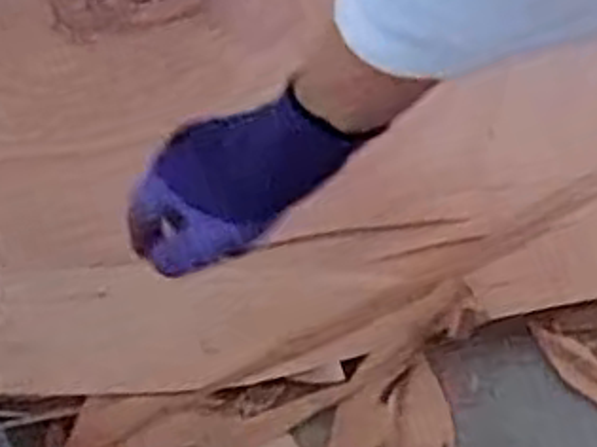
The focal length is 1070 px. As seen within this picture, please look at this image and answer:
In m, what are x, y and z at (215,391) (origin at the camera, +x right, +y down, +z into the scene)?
(-0.082, 0.164, 1.058)

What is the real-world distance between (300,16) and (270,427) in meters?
0.44

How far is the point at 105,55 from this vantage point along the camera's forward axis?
3.659 feet

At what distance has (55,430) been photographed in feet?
3.38

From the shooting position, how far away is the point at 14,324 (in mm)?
1042

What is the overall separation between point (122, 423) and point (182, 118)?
325mm

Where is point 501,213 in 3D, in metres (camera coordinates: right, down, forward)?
(0.205, -0.011, 1.095)

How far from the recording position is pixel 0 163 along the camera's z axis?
42.04 inches

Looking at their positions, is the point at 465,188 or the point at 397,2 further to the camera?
the point at 465,188

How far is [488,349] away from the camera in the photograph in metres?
1.08

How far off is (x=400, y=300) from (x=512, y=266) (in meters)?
0.12

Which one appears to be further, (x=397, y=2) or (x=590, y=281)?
(x=590, y=281)

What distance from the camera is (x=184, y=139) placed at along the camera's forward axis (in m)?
0.54

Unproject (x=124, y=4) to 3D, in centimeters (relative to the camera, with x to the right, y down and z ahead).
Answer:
(-18.5, -23.3, 113.0)

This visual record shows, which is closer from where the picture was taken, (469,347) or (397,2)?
(397,2)

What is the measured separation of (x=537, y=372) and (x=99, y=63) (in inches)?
21.47

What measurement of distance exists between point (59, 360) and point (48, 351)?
1.5 centimetres

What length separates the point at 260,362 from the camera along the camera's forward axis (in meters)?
1.06

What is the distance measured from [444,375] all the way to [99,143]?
422 millimetres

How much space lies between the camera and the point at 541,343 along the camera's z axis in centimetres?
108.5

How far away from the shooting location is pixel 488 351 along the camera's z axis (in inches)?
42.48
